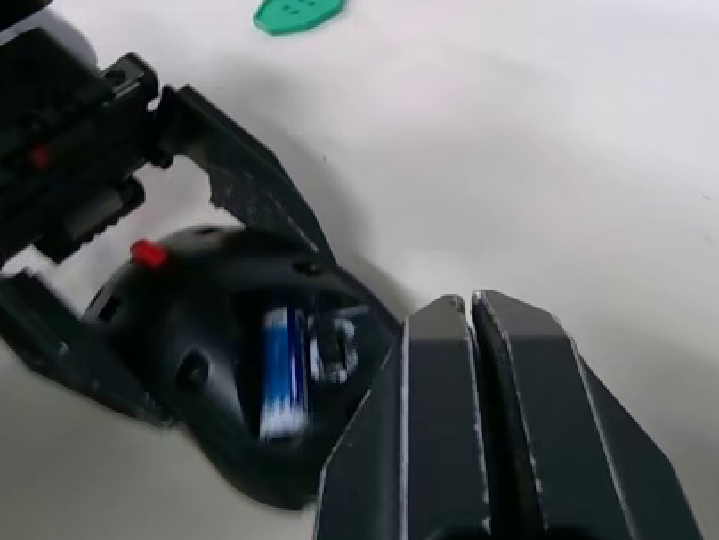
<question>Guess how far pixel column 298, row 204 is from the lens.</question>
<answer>Estimated at 20 centimetres.</answer>
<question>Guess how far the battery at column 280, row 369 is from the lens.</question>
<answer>Estimated at 16 centimetres.</answer>
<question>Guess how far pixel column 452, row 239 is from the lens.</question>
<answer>Estimated at 21 centimetres.</answer>
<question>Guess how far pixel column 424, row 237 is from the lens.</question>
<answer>Estimated at 21 centimetres.</answer>
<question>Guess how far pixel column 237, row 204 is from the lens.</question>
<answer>Estimated at 21 centimetres.</answer>
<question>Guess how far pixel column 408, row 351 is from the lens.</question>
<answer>Estimated at 8 centimetres.</answer>
